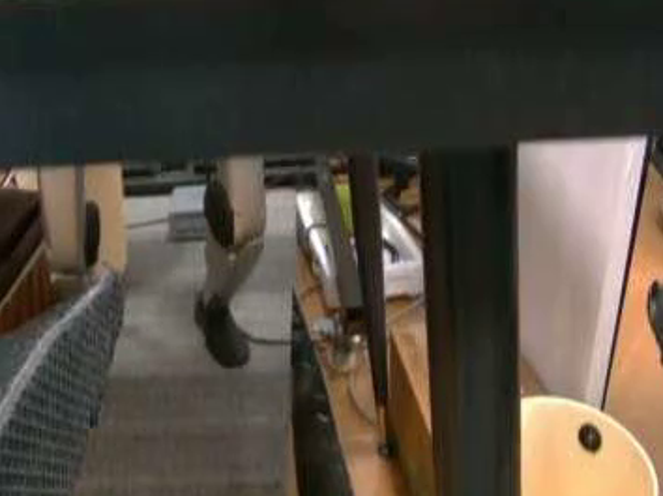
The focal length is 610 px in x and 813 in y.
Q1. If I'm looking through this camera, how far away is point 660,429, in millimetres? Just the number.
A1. 1256

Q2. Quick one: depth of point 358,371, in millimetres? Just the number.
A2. 1367

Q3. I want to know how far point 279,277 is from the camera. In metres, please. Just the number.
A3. 1.477

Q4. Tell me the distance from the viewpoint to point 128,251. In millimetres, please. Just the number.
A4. 1590

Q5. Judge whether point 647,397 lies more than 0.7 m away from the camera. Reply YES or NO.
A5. YES

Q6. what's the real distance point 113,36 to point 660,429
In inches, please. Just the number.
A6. 53.4

